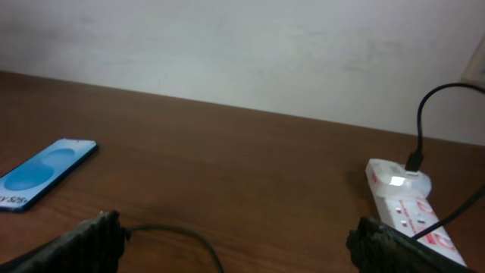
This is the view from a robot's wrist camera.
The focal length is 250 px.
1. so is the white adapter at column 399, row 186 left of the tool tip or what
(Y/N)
N.
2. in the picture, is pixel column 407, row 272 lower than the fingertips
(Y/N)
Y.
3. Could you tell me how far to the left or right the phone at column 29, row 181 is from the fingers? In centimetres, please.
Roughly 29.2 centimetres left for the phone at column 29, row 181.
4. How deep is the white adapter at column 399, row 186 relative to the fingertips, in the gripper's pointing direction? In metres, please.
I'd say 0.197 metres.
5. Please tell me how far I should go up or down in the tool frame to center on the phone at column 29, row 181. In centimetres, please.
Move 12.6 centimetres down.
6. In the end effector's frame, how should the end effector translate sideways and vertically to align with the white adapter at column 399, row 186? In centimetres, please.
You'd move 21.0 centimetres right and 12.4 centimetres down.
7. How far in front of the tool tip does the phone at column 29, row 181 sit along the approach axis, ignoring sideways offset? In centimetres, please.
About 20.5 centimetres, forward only.
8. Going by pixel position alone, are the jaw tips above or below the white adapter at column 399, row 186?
The jaw tips appear below the white adapter at column 399, row 186 in the photo.
